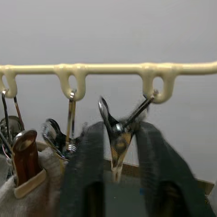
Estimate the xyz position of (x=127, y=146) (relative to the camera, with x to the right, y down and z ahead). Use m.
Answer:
(0.010, 0.021, 0.097)

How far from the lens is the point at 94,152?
73 mm

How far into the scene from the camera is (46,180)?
0.118 metres

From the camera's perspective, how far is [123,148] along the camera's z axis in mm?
96

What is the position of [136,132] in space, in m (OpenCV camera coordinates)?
(0.015, 0.013, 0.093)

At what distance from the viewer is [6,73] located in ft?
0.414

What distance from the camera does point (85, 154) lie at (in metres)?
0.071

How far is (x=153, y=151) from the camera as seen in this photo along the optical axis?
7.5 centimetres

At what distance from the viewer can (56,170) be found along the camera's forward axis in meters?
0.121

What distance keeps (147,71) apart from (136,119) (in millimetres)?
27

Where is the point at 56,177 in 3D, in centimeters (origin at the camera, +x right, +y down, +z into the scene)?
(-3.6, 4.8, 12.1)

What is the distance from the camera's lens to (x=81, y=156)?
0.230 feet

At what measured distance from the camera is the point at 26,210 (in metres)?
0.109
